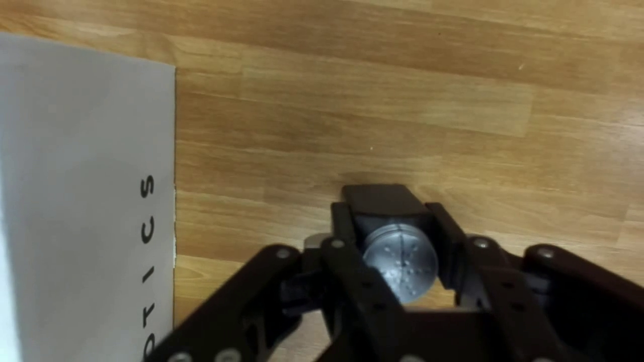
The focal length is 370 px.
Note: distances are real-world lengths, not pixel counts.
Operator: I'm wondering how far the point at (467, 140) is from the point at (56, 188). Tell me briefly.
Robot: About 7.1 inches.
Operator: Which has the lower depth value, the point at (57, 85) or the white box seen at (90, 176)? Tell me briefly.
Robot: the point at (57, 85)
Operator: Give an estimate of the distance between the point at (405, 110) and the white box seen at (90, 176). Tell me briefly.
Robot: About 5.7 inches apart.
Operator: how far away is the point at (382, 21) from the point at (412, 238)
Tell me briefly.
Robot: Around 4.3 inches.
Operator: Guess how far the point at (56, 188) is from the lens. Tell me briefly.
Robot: Somewhere near 4.2 inches.
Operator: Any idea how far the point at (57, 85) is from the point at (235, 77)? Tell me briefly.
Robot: 3.7 inches
